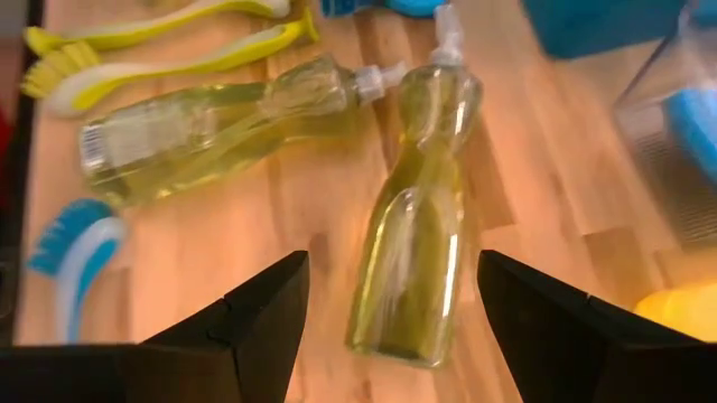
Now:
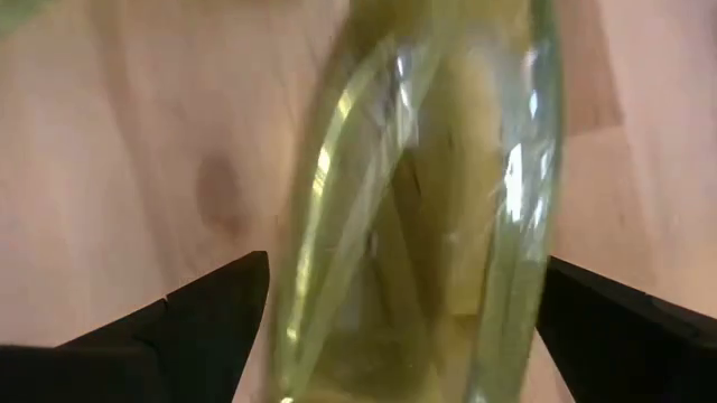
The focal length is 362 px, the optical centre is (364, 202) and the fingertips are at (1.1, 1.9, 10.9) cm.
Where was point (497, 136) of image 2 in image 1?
[446, 228]
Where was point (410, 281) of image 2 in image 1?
[418, 299]
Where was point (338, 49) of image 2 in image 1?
[385, 190]
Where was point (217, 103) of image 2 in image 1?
[322, 210]
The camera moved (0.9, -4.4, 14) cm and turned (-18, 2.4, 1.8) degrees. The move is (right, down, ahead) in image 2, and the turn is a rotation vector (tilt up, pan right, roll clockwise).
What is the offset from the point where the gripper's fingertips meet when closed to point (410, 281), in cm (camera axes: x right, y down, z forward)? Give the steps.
Same point in image 1: (418, 299)
Lens distortion: small
Without the rotation = (418, 299) rotated by (18, -2.4, -1.8) degrees = (402, 181)
Shift in y = 181 - 281 = -100 px
Pixels from centre = 181 - 202 = -21 px
Depth = (focal length · move down - pixels from centre · move ahead) / shift = (362 · (-4.4) - (-21) · 14) / (-100) = (-1592.8 - (-294)) / (-100) = -1298.8 / (-100) = 13.0 cm
Right of the camera = (x - centre x) · depth / focal length = (410 - 364) · 13.0 / 362 = 1.7 cm
Down from the camera = (y - centre y) · depth / focal length = (281 - 202) · 13.0 / 362 = 2.8 cm
From the fingertips = (right, down, depth) - fingertips = (1.7, 2.8, 13.0) - (1.1, 1.9, 10.9) = (0.6, 0.9, 2.1) cm
Between the fingers? no
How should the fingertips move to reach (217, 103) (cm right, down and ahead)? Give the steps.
Same point in image 1: (322, 210)
Lens distortion: small
Without the rotation = (322, 210) rotated by (18, -2.4, -1.8) degrees = (303, 95)
Shift in x = 303 - 217 = 86 px
Pixels from centre = 303 - 364 = -61 px
Depth = (focal length · move right - pixels from centre · move ahead) / shift = (362 · 0.9 - (-61) · 14) / 86 = (325.8 - (-854)) / 86 = 1179.8 / 86 = 13.7 cm
Right of the camera = (x - centre x) · depth / focal length = (217 - 364) · 13.7 / 362 = -5.6 cm
Down from the camera = (y - centre y) · depth / focal length = (103 - 202) · 13.7 / 362 = -3.7 cm
From the fingertips = (right, down, depth) - fingertips = (-5.6, -3.7, 13.7) - (1.1, 1.9, 10.9) = (-6.7, -5.6, 2.8) cm
Between the fingers? no
